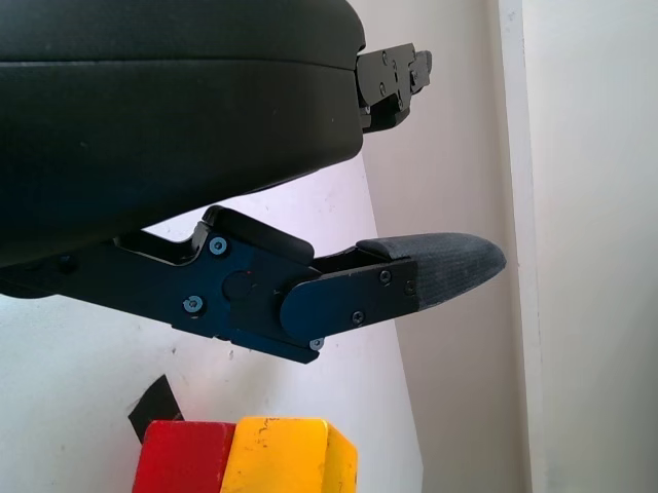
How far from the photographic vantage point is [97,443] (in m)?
0.153

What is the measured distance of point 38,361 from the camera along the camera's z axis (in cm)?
13.7

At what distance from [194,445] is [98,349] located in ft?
0.182

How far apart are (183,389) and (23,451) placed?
73 mm

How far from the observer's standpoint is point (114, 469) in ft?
0.521

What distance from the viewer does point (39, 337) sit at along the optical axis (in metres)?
0.138

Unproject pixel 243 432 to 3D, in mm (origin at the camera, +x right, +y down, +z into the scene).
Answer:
(-35, 78, 165)

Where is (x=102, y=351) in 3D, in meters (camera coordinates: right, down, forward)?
(-0.090, 0.043, 0.159)

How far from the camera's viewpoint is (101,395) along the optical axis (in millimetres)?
157

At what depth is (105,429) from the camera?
15.8cm

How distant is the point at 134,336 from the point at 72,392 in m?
0.032

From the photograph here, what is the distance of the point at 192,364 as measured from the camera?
20.6 cm

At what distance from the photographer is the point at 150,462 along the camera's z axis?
0.167 meters

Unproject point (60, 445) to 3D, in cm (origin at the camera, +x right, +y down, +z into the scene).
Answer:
(-9.5, 7.2, 14.1)

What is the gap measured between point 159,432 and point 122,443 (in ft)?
0.047

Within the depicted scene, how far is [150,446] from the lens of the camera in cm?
17.0
